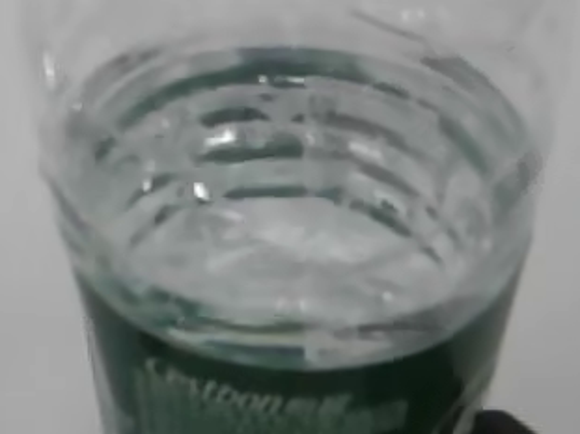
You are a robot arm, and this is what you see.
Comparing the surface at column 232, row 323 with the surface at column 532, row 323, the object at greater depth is the surface at column 532, row 323.
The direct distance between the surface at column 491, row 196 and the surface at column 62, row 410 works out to 5 inches.
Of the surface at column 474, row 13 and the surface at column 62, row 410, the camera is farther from the surface at column 474, row 13.
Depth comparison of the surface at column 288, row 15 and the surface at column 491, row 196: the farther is the surface at column 288, row 15.
